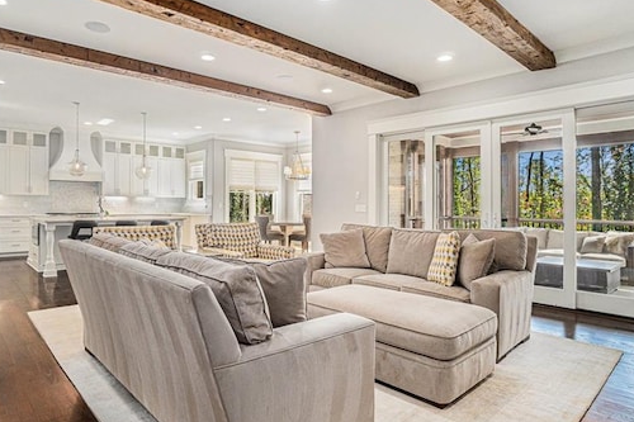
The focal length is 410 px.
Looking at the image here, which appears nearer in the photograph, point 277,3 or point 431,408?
point 431,408

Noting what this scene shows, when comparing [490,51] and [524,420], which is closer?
[524,420]

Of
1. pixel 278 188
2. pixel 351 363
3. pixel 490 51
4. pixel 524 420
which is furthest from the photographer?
pixel 278 188

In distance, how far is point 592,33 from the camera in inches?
158

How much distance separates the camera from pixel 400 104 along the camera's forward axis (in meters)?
5.91

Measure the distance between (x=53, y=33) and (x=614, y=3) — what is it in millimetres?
4870

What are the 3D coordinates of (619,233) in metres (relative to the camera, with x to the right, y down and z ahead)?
(3.05, 0.23, 4.37)

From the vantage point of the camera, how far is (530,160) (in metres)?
4.86

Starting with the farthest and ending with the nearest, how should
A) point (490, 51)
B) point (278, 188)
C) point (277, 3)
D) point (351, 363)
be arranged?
point (278, 188) > point (490, 51) > point (277, 3) > point (351, 363)

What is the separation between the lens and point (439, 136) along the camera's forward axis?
18.3 feet

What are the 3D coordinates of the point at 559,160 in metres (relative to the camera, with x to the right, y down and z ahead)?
(2.64, -0.56, 4.65)

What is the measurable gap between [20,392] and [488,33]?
4305mm

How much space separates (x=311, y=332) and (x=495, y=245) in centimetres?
232

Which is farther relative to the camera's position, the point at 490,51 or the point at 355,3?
the point at 490,51

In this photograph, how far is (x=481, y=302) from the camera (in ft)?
9.94

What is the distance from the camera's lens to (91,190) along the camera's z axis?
9.10m

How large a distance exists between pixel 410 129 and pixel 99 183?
282 inches

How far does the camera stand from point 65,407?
2.24 m

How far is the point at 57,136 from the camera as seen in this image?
852 cm

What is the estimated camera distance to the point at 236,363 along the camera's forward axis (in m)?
1.48

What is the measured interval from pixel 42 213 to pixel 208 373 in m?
8.87

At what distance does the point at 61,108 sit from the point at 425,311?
7.01 metres

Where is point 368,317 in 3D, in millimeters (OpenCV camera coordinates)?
(311, 654, 2584)
